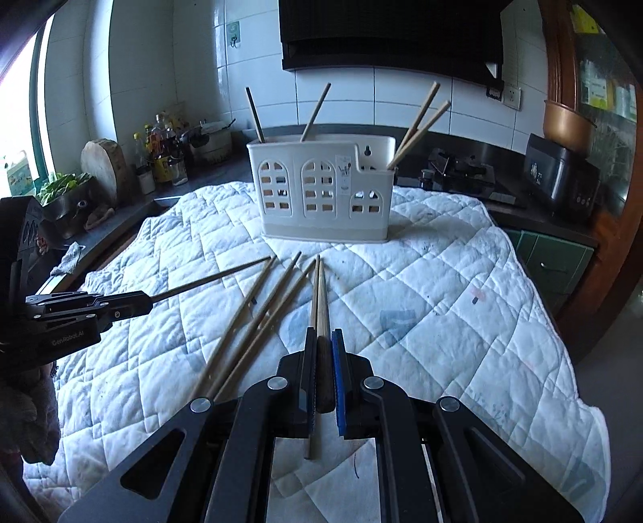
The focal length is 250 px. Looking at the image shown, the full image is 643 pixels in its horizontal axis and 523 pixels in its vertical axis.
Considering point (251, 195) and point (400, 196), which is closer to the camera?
point (400, 196)

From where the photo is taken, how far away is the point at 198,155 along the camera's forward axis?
0.86 m

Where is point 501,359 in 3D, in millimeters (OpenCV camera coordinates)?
(177, 83, 184)

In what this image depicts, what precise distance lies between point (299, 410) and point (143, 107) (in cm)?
129.1

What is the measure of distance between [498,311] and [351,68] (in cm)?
101.4

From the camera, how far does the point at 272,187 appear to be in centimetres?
31.9

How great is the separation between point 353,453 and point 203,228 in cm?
41.7

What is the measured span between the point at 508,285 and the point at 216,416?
346 mm

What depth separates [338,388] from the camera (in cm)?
8.0

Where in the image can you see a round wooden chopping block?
[105,165]

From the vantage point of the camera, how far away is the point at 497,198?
560 mm

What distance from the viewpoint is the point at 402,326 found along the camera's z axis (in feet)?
0.76

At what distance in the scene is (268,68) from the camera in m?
0.78

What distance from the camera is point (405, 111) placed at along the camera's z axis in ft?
2.69

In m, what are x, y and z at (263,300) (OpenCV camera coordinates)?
(-0.062, 0.029, 0.266)

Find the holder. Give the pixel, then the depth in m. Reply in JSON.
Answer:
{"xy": [322, 189], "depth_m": 0.306}

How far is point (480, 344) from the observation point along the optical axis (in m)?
0.20

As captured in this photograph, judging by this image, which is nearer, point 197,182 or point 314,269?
point 314,269

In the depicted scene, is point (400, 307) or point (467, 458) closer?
point (467, 458)

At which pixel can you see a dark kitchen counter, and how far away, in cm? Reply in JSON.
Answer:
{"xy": [225, 169], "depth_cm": 83.7}
